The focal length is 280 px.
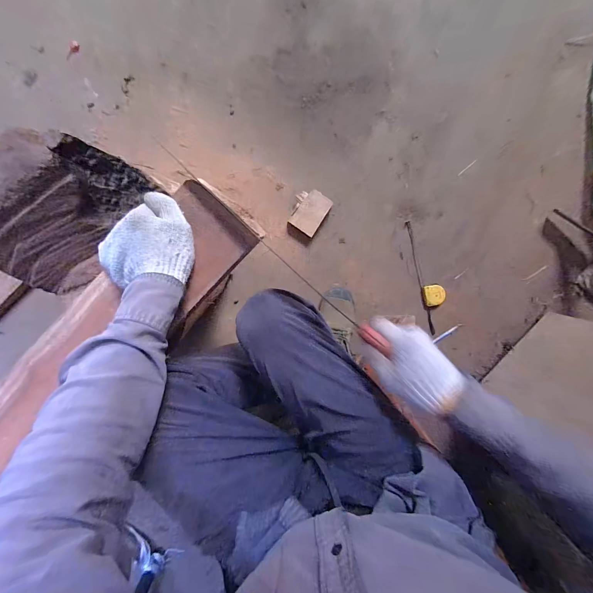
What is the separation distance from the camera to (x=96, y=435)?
23.7cm

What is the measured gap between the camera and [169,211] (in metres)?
0.351

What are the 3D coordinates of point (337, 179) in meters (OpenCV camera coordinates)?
(0.117, -0.330, 0.781)

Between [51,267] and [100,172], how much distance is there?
0.620ft

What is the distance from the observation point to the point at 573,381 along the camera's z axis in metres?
0.723

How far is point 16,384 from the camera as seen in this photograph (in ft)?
1.297

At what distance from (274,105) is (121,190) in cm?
51.4

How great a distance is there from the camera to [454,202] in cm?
79.4

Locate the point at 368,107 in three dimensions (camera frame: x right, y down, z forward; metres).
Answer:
(0.195, -0.512, 0.753)

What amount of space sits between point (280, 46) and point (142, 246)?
0.729 meters

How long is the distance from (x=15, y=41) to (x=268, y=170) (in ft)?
2.245

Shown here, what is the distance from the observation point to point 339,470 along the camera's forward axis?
373 mm

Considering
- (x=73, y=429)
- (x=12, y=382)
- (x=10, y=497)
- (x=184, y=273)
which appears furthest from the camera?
(x=12, y=382)

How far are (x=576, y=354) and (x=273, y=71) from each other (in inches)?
42.31

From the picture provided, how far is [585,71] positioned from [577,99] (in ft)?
0.236

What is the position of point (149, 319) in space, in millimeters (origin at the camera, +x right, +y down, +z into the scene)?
(-159, 25, 300)

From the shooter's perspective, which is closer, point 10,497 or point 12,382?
point 10,497

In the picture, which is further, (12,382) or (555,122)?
(555,122)

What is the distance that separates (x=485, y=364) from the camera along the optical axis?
2.773ft

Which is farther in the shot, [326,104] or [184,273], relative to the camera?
[326,104]

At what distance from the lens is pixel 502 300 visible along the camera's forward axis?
82.9 cm

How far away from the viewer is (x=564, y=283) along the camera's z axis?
810mm

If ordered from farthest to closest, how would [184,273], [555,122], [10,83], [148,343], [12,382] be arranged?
[555,122]
[10,83]
[12,382]
[184,273]
[148,343]
